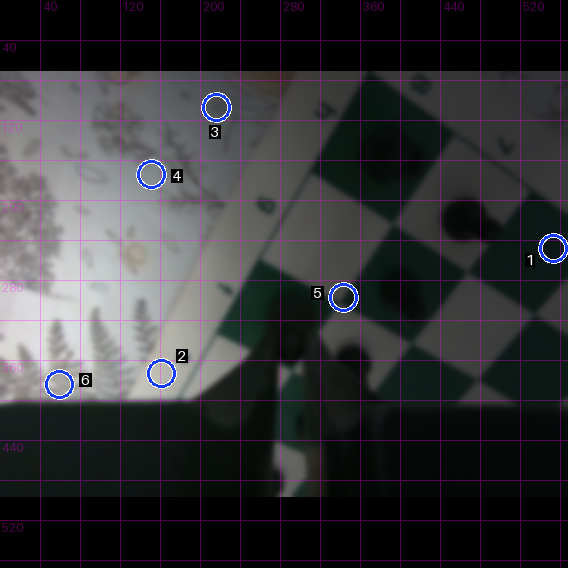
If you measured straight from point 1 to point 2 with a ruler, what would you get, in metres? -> Best guess: 0.168 metres.
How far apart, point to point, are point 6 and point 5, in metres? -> They're about 0.130 metres apart.
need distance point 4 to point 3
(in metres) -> Estimated: 0.033 metres.
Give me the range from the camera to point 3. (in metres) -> Somewhere near 0.131 metres.
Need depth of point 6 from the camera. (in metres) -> 0.170 metres, roughly.
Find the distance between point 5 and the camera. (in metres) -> It's about 0.154 metres away.
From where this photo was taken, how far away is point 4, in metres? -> It's roughly 0.139 metres from the lens.
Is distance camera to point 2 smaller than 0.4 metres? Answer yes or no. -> yes
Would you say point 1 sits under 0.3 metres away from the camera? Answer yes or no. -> yes
